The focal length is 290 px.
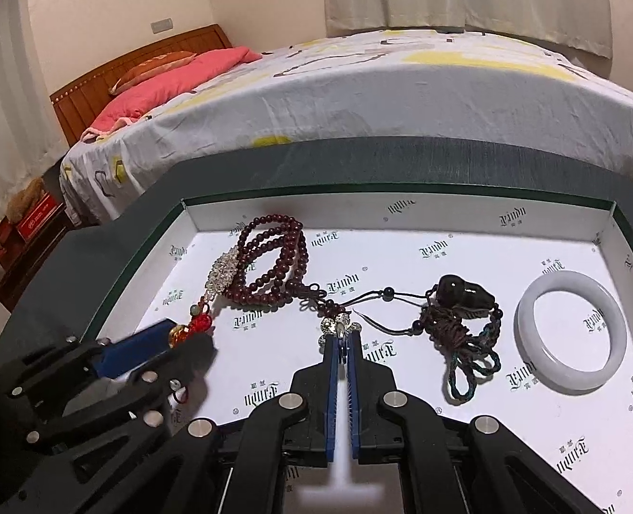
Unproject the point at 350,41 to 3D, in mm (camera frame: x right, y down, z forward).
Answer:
(118, -896, 964)

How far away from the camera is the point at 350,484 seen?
0.09 meters

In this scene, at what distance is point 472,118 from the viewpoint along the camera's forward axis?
286 millimetres

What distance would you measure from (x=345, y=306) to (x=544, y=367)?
10.8 cm

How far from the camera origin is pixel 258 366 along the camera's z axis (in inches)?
5.60

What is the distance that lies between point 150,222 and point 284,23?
1.89m

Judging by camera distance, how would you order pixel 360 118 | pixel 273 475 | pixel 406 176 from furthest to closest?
pixel 360 118 → pixel 406 176 → pixel 273 475

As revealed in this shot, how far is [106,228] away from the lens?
341 millimetres

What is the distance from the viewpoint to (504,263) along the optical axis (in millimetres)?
145

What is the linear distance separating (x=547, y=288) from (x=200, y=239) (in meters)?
0.26

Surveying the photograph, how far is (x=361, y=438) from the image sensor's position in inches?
2.56

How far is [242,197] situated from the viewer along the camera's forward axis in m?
0.21

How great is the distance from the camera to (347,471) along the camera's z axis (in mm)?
96

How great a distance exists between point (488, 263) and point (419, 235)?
47 mm

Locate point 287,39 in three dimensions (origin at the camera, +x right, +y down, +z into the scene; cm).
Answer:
(-23.0, -144.9, 155.3)

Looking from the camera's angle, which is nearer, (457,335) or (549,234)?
(457,335)

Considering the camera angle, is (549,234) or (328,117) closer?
(549,234)

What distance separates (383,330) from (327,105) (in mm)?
338

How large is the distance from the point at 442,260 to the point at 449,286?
0.03 m

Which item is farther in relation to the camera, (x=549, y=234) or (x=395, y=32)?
(x=395, y=32)

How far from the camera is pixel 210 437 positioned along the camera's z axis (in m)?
0.06

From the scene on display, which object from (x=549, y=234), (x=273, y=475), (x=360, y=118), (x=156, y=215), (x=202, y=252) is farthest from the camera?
(x=360, y=118)

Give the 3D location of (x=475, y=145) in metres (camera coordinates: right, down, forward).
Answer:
(0.178, -0.130, 0.281)
